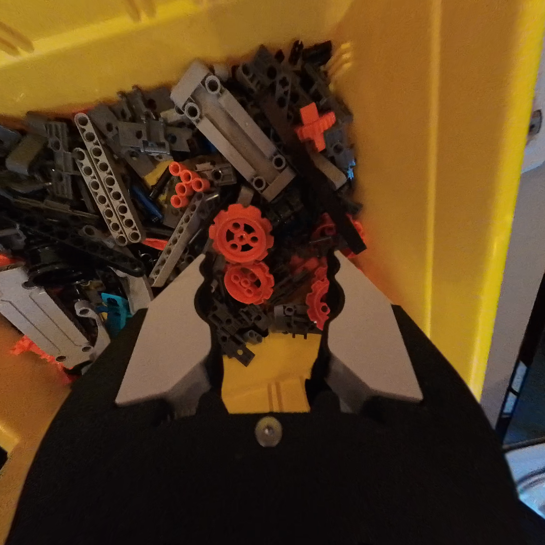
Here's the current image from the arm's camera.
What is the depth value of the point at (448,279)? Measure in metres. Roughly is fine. about 0.10 meters
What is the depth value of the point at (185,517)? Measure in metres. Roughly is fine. about 0.04 meters
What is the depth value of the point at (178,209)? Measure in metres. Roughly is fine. about 0.15 meters
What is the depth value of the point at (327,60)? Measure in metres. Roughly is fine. about 0.13 meters
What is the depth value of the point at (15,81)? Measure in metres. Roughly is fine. about 0.10 meters
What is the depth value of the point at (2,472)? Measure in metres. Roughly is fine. about 0.15 meters
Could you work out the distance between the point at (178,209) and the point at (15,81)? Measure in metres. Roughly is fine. about 0.08 meters
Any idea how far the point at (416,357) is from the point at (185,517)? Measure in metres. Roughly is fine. about 0.07 meters
